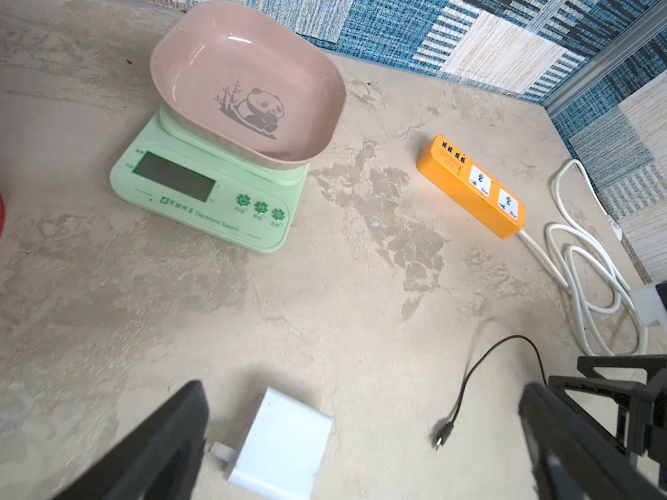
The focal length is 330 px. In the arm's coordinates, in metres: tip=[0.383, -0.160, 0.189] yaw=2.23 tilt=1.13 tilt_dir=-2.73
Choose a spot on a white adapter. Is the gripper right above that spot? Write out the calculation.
White adapter: pixel (280, 447)
Going straight down, the gripper lands at: (260, 428)
Offset right in the image ≈ 0.013 m
Offset up in the image ≈ -0.009 m
Image right, in the arm's axes = (cos(yaw), sin(yaw)) = (cos(2.23), sin(2.23)) = (-0.612, 0.790)
Image up, in the arm's axes = (-sin(yaw), cos(yaw)) = (-0.790, -0.612)
Move = offset right × image right + offset up × image up = 0.013 × (-0.612, 0.790) + (-0.009) × (-0.790, -0.612) = (-0.001, 0.016) m
Target = tip + move = (0.383, -0.160) + (-0.001, 0.016) = (0.382, -0.144) m
Distance to move = √((-0.001)² + 0.016²) = 0.016 m
Lined up (within 0.02 m)? 0.016 < 0.02, so yes
